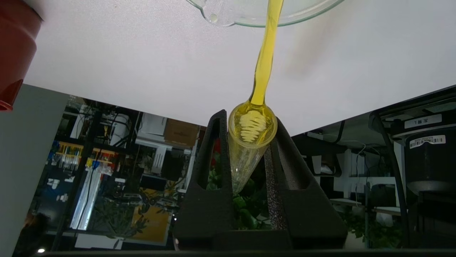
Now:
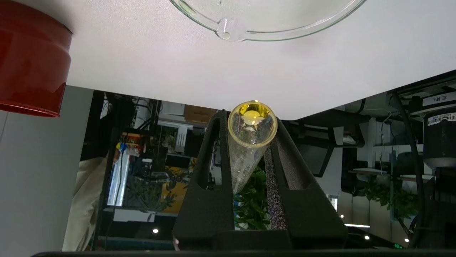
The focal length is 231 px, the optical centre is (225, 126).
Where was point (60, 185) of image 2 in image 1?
[13, 201]
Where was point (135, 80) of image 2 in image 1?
[112, 84]
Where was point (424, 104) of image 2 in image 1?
[406, 126]
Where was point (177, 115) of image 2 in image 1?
[157, 135]
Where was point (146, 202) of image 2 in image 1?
[114, 227]
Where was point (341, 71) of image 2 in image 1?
[328, 86]
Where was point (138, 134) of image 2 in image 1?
[112, 151]
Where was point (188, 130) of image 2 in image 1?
[167, 151]
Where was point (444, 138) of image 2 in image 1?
[427, 161]
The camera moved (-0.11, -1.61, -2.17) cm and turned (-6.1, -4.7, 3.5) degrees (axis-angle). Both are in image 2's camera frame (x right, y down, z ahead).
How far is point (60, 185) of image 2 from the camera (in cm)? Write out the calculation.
Same point in image 1: (13, 201)
Lens distortion: small
With the camera's turn undone = (13, 201) rotated by (6.1, 4.7, -3.5) degrees = (55, 182)
Parallax in x = 55 - 60 = -5 px, too small to triangulate
Depth by eye ≈ 72.4 cm
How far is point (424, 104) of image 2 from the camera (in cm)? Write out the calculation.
Same point in image 1: (406, 126)
Lens distortion: small
With the camera's turn undone = (406, 126) rotated by (6.1, 4.7, -3.5) degrees = (439, 88)
Parallax in y = 88 - 104 = -16 px
Pixels from centre = 88 - 126 = -38 px
Depth = (focal length * move down - pixels from centre * move ahead) / parallax = (231 * (-1.61) - (-38) * (-2.17)) / (-16) = (-371.91 - 82.46) / (-16) = -454.37 / (-16) = 28.4 cm
